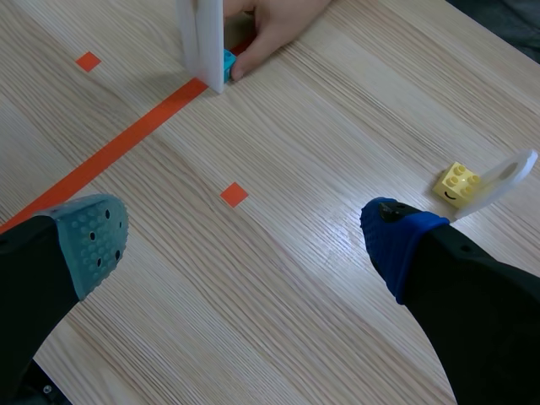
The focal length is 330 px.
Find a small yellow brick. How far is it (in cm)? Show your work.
Pixel: (456, 186)
Edges: (442, 174), (473, 196)
Apparent span = sqrt((473 - 442)^2 + (196 - 174)^2) = 38 px
Actual span ≈ 3.6 cm
Depth = focal length * actual span / apparent span = 330 * 3.6 / 38 = 31.3 cm
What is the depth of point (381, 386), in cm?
27.9
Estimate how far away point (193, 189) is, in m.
0.32
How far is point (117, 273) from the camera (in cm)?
28.4
